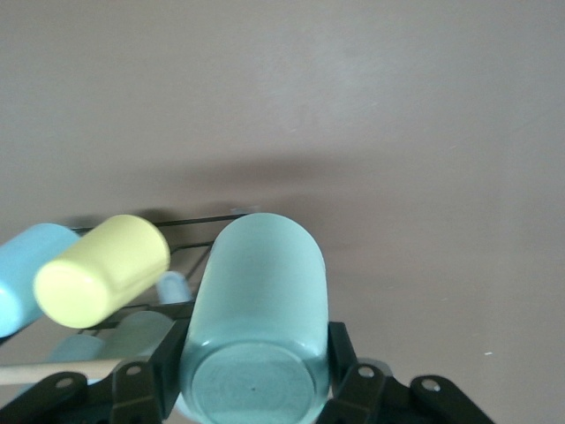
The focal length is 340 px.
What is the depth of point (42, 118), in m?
0.369
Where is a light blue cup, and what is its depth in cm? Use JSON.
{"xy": [253, 361], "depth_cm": 11.8}
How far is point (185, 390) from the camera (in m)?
0.123
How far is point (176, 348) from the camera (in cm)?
13.2
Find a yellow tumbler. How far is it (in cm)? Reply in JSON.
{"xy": [122, 256], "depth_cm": 28.2}
